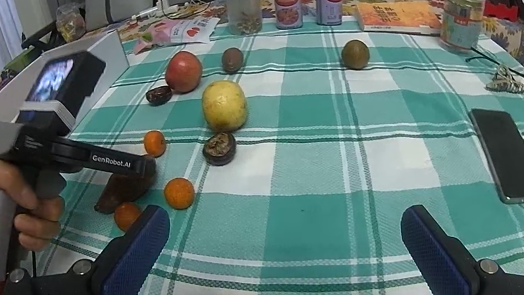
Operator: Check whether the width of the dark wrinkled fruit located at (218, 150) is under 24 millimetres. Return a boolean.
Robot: false
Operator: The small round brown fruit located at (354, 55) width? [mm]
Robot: 46 millimetres
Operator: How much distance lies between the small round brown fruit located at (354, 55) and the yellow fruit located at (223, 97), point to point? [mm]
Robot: 232 millimetres
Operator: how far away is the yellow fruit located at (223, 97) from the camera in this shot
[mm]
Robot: 312 millimetres
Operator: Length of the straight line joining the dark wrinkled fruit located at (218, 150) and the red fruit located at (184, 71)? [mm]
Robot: 179 millimetres
